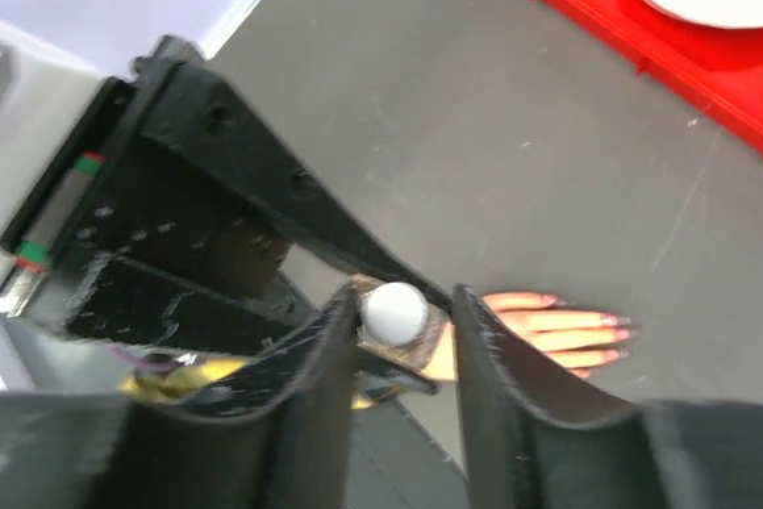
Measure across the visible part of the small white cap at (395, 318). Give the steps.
Physical size ≈ 1.8 cm
Endpoints: (395, 283), (395, 345)
Size in pixels = 345 - 283 = 62 px
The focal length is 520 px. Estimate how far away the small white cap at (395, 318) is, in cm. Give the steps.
Distance from the camera = focal length · physical size / size in pixels = 520 · 1.8 / 62 = 15.1 cm
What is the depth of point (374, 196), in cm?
57.6
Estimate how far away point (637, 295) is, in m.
0.48
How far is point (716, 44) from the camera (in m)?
0.50
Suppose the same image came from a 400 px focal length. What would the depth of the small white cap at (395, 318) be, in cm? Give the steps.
Distance from the camera = focal length · physical size / size in pixels = 400 · 1.8 / 62 = 11.6 cm
